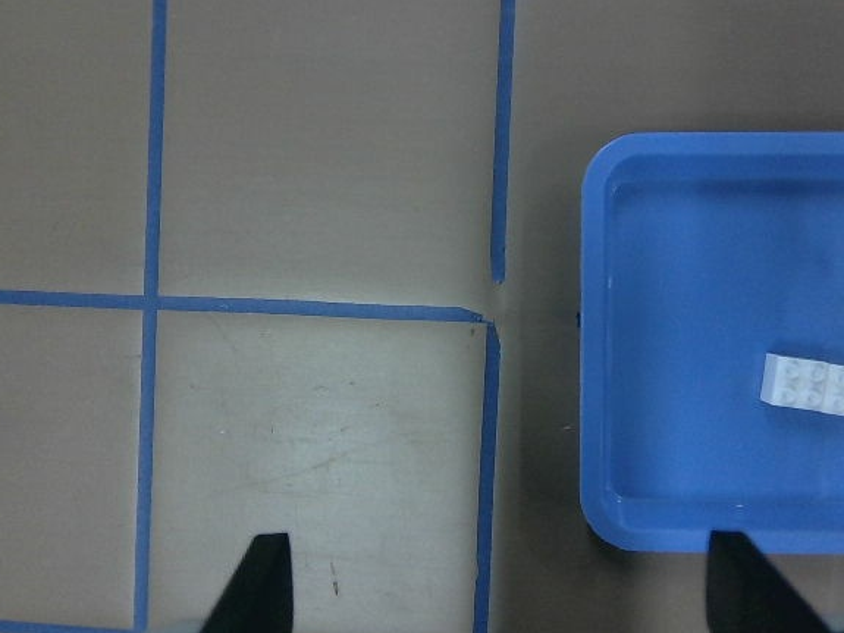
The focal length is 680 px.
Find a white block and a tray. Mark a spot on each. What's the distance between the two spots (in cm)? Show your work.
White block: at (803, 384), depth ≈ 43.8 cm
Tray: at (734, 247), depth ≈ 45.7 cm
Offset across the image ≈ 9.7 cm
Depth offset = 45.7 - 43.8 = 1.9 cm
Distance = √(offset across the image² + depth offset²) = √(9.7² + 1.9²) = 9.9 cm
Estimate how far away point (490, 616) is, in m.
0.47
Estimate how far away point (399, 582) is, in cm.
47.6
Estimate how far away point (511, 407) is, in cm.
47.0
